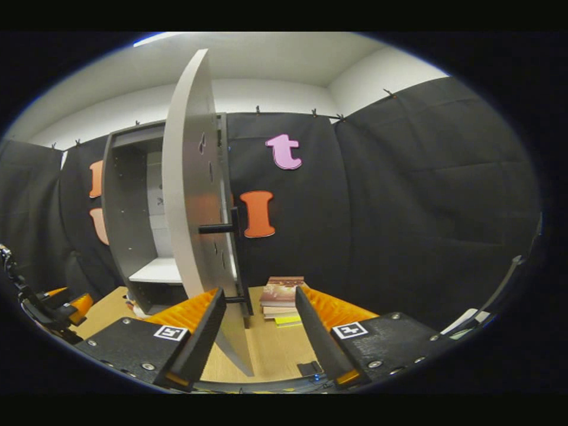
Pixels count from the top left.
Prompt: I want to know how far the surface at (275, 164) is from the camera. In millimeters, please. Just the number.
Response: 783

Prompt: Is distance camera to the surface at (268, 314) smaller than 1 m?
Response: Yes.

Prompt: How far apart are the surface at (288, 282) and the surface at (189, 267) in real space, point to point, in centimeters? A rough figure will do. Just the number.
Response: 57

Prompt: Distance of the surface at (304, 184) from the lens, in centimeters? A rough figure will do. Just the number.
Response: 81

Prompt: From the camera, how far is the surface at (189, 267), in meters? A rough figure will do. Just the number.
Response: 0.10

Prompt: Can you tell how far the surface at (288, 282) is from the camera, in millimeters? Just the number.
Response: 616

